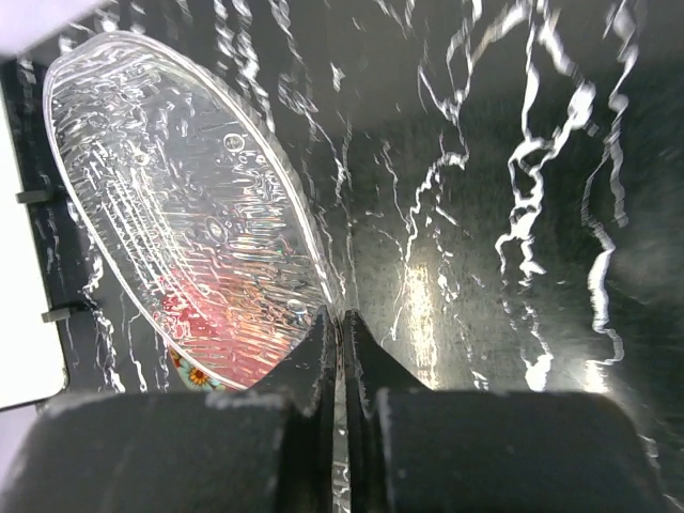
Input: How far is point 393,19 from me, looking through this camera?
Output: 0.271 m.
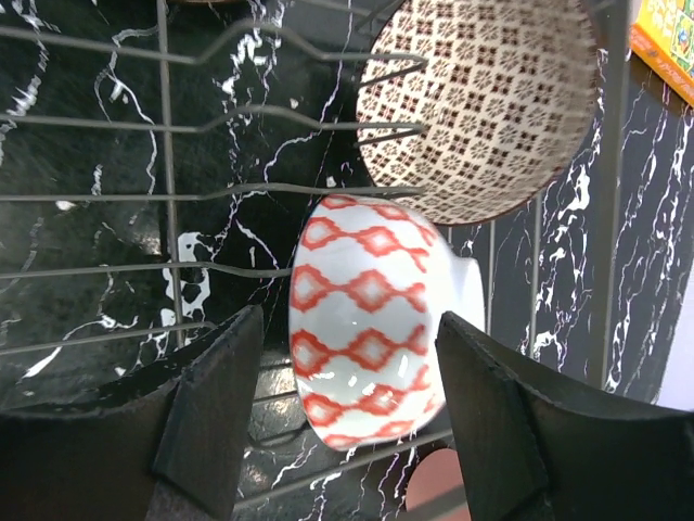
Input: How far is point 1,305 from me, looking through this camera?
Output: 0.181 m.
